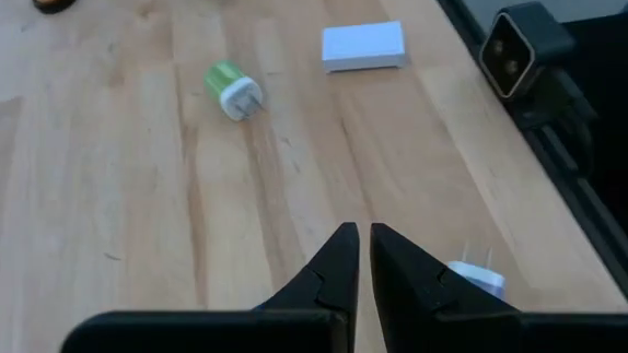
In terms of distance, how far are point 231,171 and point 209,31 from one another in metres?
0.15

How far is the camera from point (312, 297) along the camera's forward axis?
63 millimetres

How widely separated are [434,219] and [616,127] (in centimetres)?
13.6

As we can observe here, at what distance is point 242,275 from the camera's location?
0.720ft

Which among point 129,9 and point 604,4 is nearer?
point 604,4

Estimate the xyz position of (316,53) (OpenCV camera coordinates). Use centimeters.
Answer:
(0.3, -10.1, 28.8)

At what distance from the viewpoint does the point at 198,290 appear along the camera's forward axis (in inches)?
8.68

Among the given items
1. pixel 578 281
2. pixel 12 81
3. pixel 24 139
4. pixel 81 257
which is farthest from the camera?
pixel 12 81

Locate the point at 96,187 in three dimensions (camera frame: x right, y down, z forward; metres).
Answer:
(-0.159, 0.008, 0.266)

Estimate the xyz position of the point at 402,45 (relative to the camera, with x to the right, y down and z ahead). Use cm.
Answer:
(6.5, -9.7, 25.7)

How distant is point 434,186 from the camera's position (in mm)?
224

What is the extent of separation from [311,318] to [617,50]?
0.32 meters

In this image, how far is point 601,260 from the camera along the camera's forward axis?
190 mm

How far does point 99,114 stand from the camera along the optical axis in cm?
29.7

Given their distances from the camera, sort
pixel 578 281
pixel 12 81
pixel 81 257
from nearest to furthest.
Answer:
pixel 578 281
pixel 81 257
pixel 12 81

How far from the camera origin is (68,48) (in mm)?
341

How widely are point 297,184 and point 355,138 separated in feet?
0.17

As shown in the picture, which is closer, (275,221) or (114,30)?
(275,221)

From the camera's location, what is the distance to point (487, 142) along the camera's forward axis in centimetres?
23.1

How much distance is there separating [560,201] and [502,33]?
111 millimetres

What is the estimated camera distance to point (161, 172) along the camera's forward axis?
262 millimetres

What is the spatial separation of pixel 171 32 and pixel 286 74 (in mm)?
128

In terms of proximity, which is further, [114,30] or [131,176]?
[114,30]
